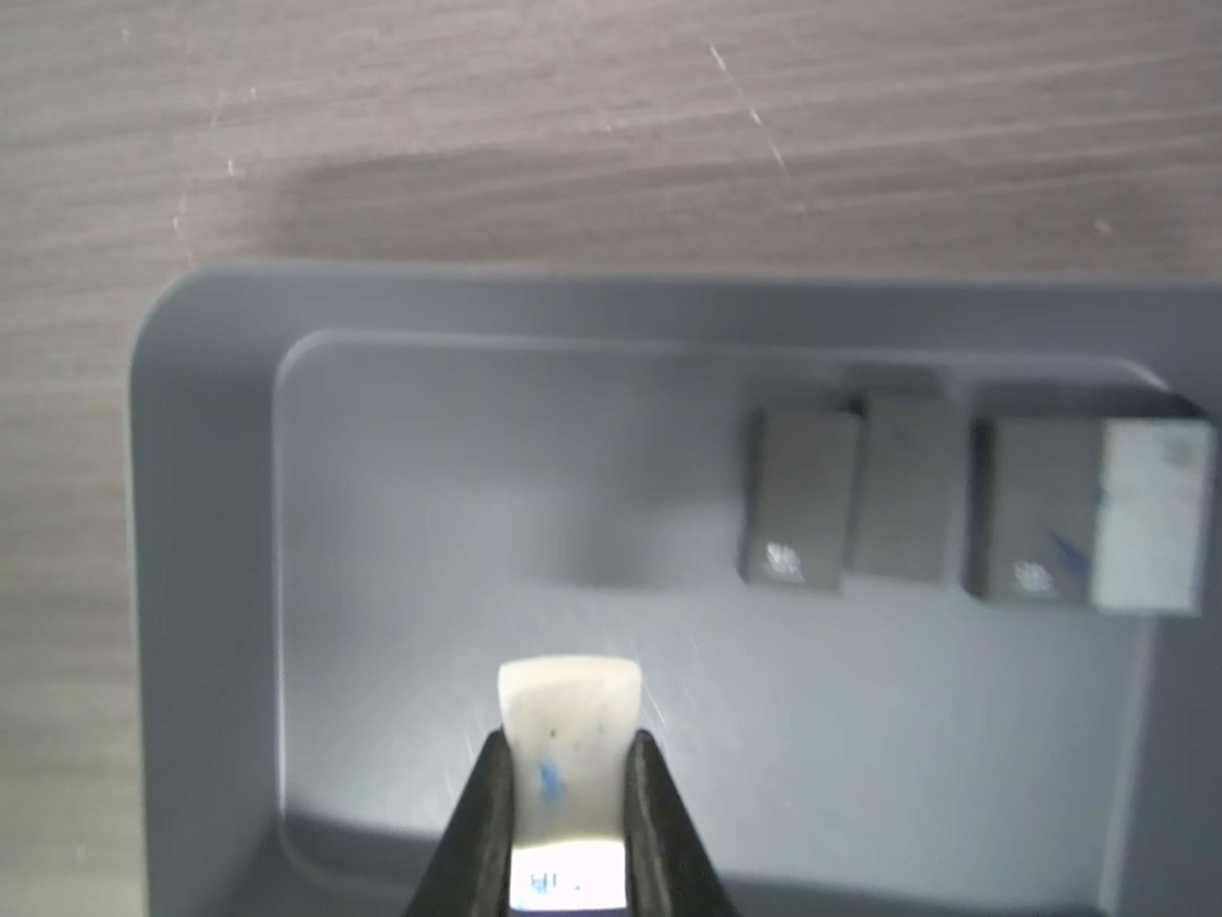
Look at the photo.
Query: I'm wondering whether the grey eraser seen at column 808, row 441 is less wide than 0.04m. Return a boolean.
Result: true
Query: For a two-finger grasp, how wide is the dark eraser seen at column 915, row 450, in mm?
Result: Close to 24mm.
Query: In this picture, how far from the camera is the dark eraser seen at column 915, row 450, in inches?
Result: 5.1in from the camera.
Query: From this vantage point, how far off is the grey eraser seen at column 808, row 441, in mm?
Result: It's 134mm away.
